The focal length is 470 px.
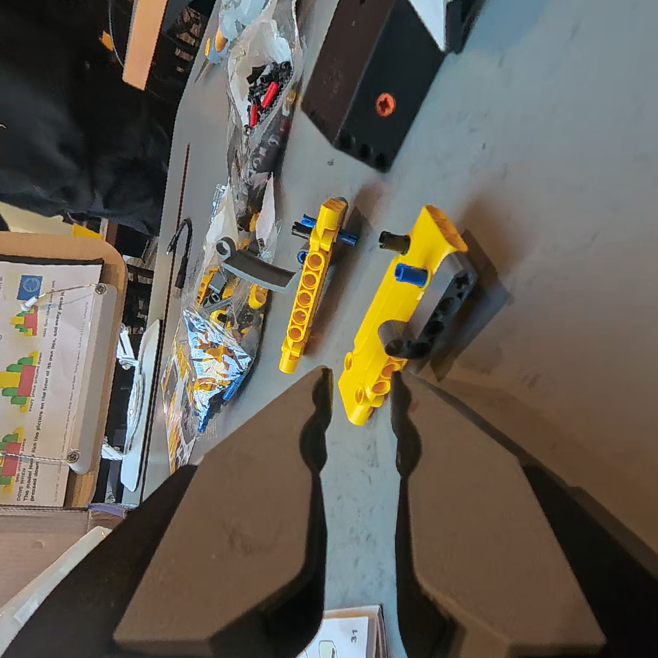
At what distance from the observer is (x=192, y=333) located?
28.8cm

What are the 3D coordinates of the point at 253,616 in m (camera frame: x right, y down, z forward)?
(-0.011, 0.041, 0.061)

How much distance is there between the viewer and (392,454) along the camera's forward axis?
15.2 centimetres

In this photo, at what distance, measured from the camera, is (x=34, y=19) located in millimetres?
903

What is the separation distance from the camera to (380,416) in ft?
0.54

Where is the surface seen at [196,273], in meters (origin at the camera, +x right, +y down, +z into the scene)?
(-0.088, -0.031, 0.345)

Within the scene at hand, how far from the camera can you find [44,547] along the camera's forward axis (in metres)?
0.42

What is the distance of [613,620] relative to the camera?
0.06m

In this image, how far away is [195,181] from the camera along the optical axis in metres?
0.60

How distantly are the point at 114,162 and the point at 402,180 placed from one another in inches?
36.14

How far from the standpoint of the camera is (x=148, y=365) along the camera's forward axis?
651 millimetres

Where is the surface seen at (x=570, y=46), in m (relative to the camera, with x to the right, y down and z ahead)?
(0.062, -0.069, 0.132)

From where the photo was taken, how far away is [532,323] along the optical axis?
0.12 m

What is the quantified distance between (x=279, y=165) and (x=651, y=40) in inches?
9.49
